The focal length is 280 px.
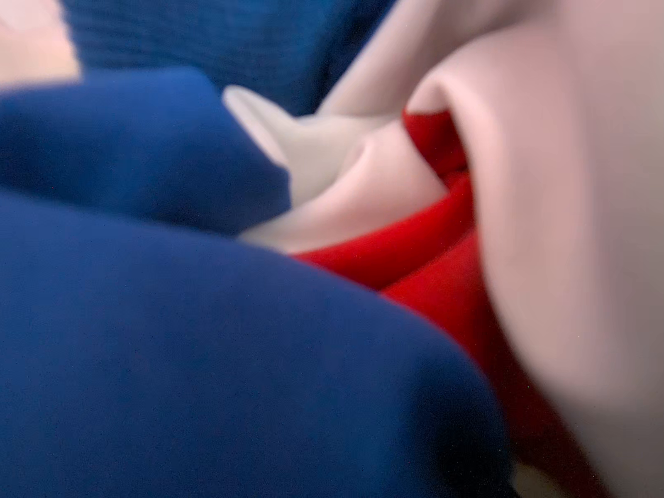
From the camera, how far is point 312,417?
52 millimetres

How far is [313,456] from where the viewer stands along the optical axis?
51 mm

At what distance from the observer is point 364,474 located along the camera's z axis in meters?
0.05

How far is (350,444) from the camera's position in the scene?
2.09 inches

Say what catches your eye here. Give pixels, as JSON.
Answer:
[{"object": "blue fabric", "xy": [118, 302]}]

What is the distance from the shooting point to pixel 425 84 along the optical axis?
0.06 m
